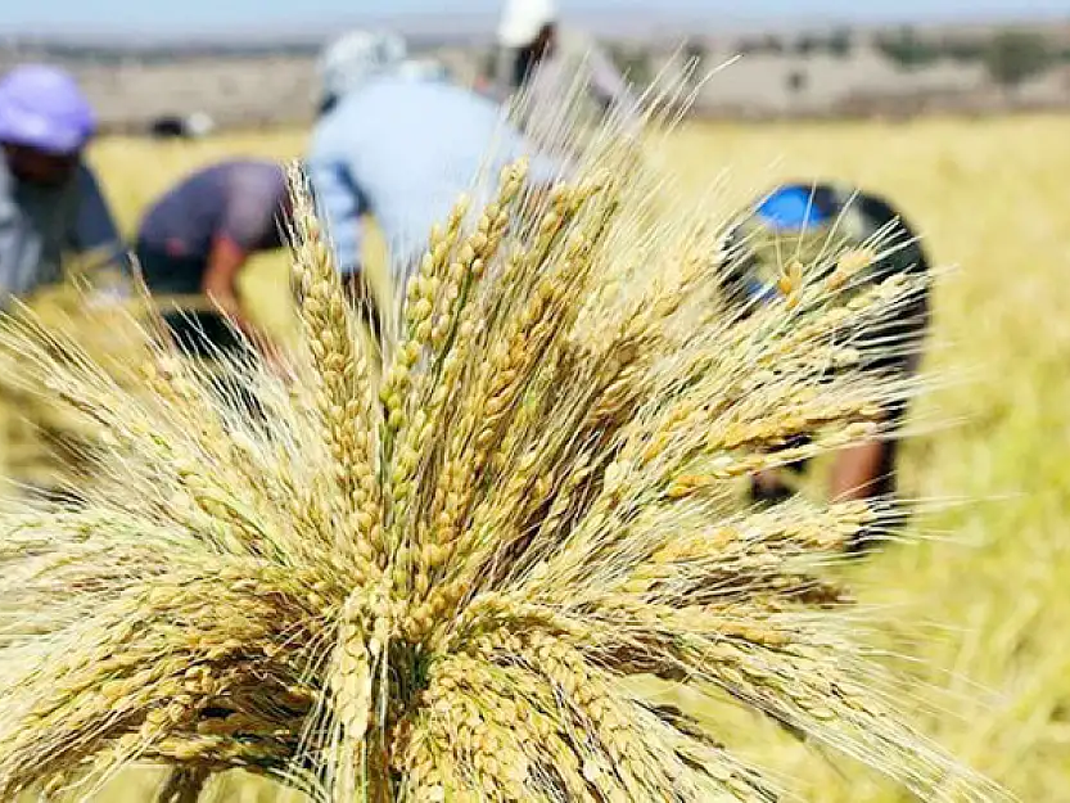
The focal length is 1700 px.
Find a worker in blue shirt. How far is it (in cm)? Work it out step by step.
Pixel: (400, 152)
Edges: (371, 314), (402, 40)
Span in the image = √((402 − 371)² + (314 − 40)²) = 276 px
Physical span ≈ 64.5 cm
Depth = focal length × physical span / span in the image = 1700 × 64.5 / 276 = 397.3 cm
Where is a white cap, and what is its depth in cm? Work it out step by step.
Pixel: (360, 61)
Edges: (321, 77), (403, 39)
Span in the image = √((403 − 321)² + (77 − 39)²) = 90 px
Physical span ≈ 24.8 cm
Depth = focal length × physical span / span in the image = 1700 × 24.8 / 90 = 468.4 cm
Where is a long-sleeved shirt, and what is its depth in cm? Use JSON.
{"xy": [0, 235], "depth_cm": 461.2}
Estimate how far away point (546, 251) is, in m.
2.318
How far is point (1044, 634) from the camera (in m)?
3.762
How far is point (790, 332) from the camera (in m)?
2.339
